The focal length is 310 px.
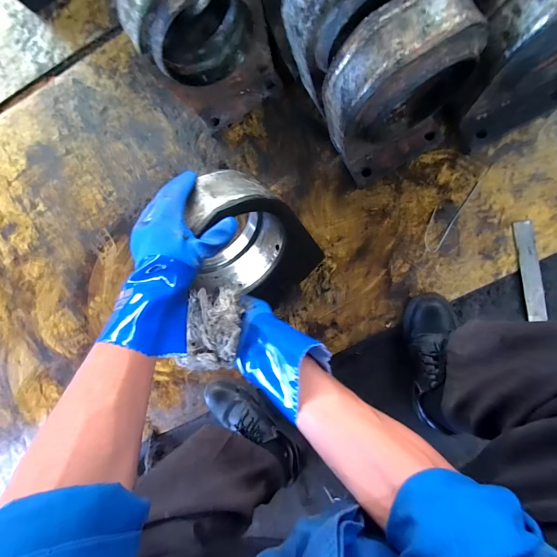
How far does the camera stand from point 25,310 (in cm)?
87.3

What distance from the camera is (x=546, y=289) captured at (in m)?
0.66

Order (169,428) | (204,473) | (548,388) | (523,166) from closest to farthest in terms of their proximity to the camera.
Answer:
(548,388) < (204,473) < (523,166) < (169,428)

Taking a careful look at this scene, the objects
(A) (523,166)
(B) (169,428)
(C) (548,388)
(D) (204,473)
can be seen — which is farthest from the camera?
(B) (169,428)

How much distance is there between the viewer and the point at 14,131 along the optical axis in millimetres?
859

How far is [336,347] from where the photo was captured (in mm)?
721

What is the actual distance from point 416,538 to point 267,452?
40.5 cm

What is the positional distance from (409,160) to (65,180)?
88.9cm

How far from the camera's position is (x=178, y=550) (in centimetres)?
39.6

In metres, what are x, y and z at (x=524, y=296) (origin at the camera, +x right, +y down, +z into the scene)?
(0.535, 0.037, 0.672)

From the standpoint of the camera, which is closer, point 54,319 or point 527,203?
point 527,203

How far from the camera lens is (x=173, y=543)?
39.7 cm

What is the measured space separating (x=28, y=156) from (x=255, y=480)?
1.01m

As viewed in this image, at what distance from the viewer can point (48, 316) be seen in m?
0.87

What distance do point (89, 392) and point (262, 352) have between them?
0.19 metres

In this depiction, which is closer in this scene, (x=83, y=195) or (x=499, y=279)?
(x=499, y=279)

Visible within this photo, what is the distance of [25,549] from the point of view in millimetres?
200

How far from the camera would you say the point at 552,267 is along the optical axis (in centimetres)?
65.9

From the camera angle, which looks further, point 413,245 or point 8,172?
point 8,172

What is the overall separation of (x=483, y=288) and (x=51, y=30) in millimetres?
1299

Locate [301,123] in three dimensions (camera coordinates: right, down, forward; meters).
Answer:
(0.054, -0.364, 0.715)

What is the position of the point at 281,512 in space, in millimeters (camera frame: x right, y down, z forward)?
(7, 534, 724)

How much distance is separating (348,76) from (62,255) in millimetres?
848
